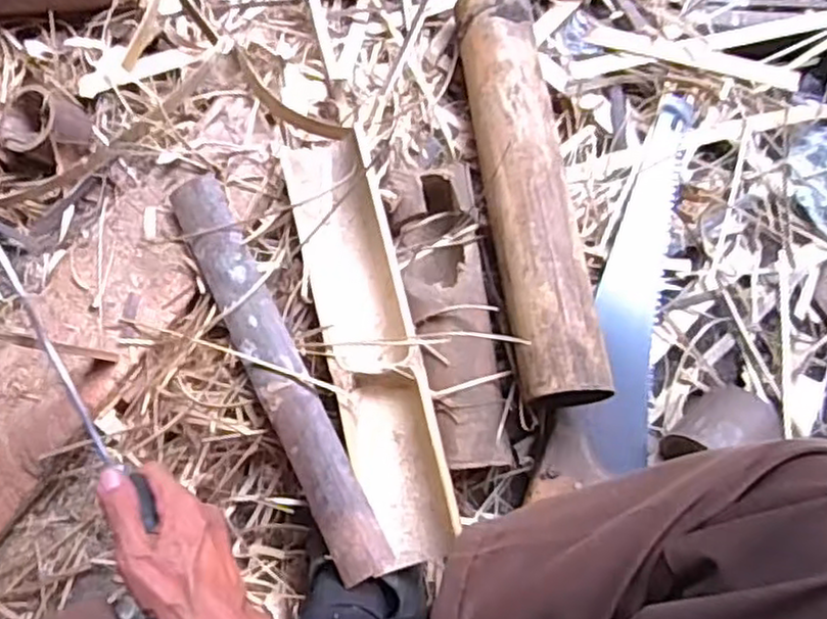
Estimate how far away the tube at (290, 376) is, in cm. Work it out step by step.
Endpoints: (186, 180), (371, 577)
True size ≈ 39.3 cm
Size in pixels = √((371 − 186)² + (577 − 180)²) = 438 px
Focal length ≈ 730 px
Distance from the camera = focal length × true size ÷ size in pixels = 730 × 39.3 ÷ 438 = 65.5 cm
